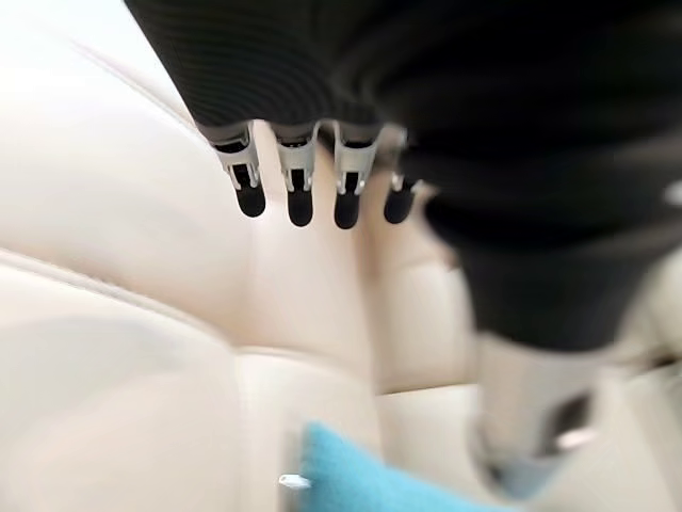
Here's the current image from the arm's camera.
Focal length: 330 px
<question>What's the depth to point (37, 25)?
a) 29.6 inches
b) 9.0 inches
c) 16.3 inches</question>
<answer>b</answer>
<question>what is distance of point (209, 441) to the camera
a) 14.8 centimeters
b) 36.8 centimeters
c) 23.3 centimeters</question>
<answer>c</answer>
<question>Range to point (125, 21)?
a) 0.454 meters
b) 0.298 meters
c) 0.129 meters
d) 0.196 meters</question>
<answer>b</answer>
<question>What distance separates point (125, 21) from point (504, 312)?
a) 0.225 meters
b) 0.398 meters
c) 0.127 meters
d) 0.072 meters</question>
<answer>b</answer>
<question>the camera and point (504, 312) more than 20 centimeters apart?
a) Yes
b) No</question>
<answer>b</answer>
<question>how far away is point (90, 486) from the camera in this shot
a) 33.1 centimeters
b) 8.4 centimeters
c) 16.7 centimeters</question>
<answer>c</answer>
